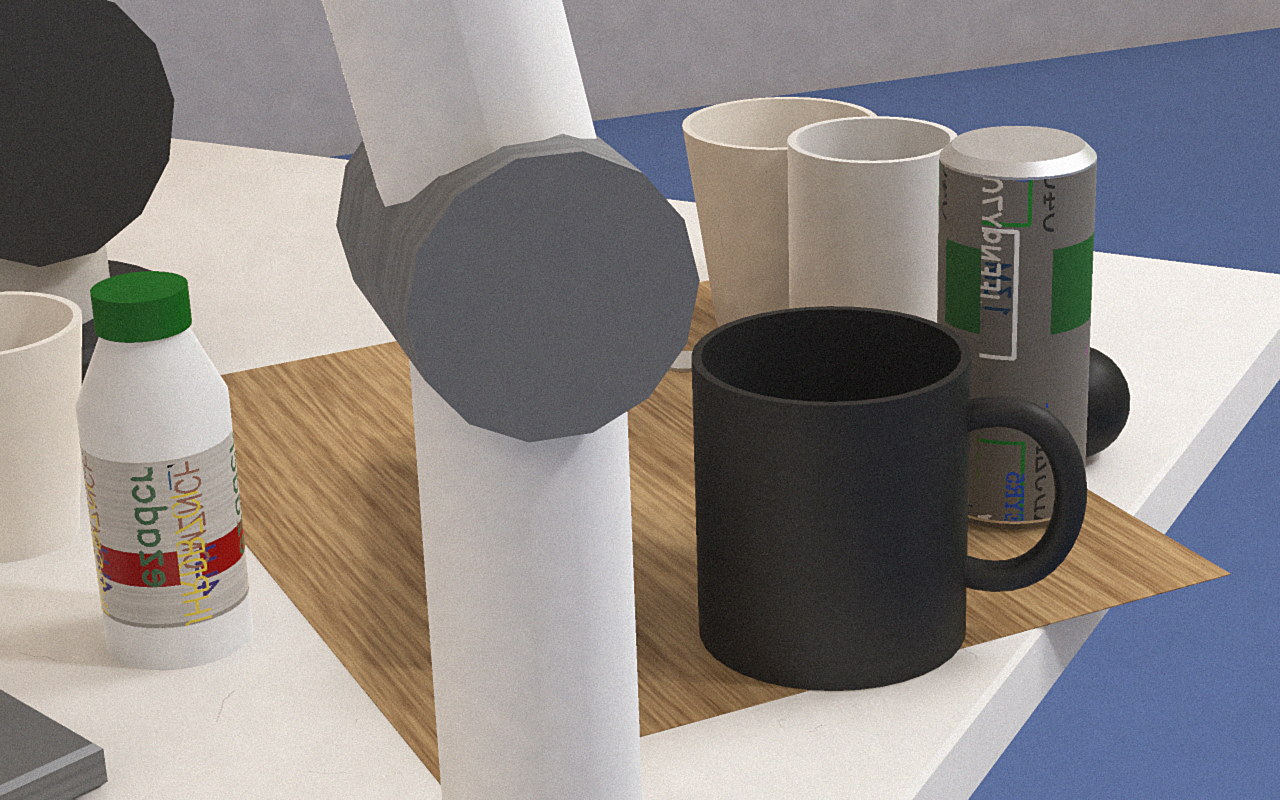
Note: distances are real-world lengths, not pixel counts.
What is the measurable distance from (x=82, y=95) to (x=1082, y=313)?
0.390 metres

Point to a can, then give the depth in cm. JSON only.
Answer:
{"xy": [1018, 298], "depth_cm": 81.2}

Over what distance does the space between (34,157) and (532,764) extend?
1.509 feet

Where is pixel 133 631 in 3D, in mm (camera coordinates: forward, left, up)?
(769, 162, -74)

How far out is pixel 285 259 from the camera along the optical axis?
1.158 m

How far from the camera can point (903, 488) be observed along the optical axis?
2.372ft

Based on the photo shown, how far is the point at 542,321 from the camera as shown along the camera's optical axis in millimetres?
500

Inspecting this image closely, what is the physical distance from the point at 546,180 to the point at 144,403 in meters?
0.289

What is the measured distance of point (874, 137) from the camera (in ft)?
3.215

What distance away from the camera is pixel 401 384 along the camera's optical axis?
998 millimetres

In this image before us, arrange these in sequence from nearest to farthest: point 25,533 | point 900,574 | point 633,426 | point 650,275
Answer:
point 650,275 < point 900,574 < point 25,533 < point 633,426

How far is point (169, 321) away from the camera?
74.2 cm

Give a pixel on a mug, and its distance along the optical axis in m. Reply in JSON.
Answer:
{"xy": [850, 495], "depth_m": 0.719}

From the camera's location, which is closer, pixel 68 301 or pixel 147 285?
pixel 147 285

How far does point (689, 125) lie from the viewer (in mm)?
1024

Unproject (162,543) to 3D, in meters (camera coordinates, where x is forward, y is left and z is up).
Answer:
(0.756, 0.150, -0.045)

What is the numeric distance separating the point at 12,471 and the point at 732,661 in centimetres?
26.5

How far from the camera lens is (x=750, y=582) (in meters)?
0.741

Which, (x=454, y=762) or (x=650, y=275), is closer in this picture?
(x=650, y=275)
